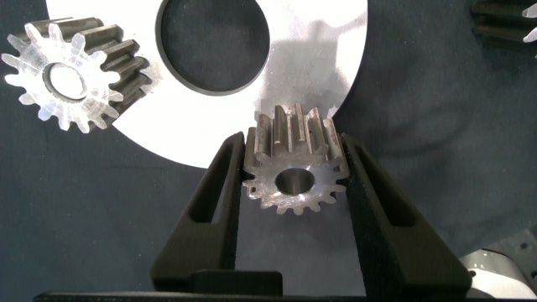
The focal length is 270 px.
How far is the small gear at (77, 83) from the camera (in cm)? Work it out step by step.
Physical span: about 4.4 cm
Edge pixels: (66, 19), (86, 133)
Apparent span = sqrt((86 - 66)^2 + (133 - 19)^2) = 116 px
Depth = focal length * physical span / apparent span = 270 * 4.4 / 116 = 10.2 cm
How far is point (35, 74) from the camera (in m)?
0.101
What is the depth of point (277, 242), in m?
0.199
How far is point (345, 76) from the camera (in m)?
0.135
